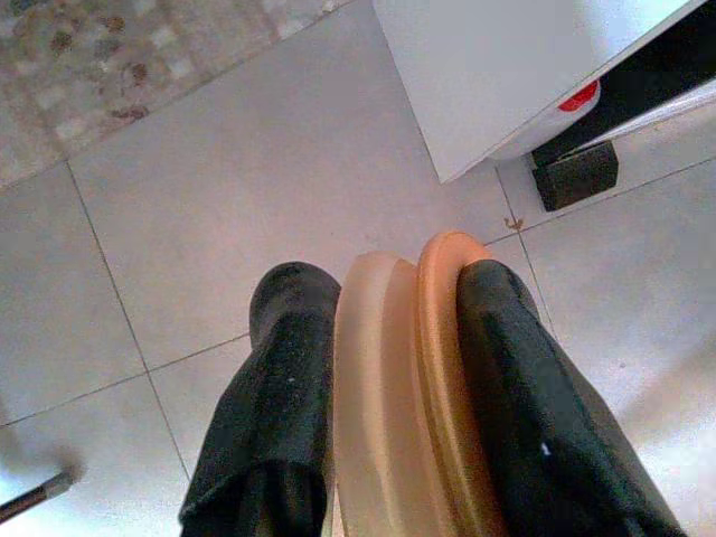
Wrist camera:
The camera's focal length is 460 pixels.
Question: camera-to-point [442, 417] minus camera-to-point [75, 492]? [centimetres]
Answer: -60.1 cm.

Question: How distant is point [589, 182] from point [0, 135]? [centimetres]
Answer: 83.5 cm.

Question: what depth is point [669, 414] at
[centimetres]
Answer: 70.2 cm.

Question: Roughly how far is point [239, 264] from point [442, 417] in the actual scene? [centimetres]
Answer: 63.3 cm.

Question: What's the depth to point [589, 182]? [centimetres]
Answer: 64.3 cm.

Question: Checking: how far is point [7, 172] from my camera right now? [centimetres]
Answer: 64.8 cm.

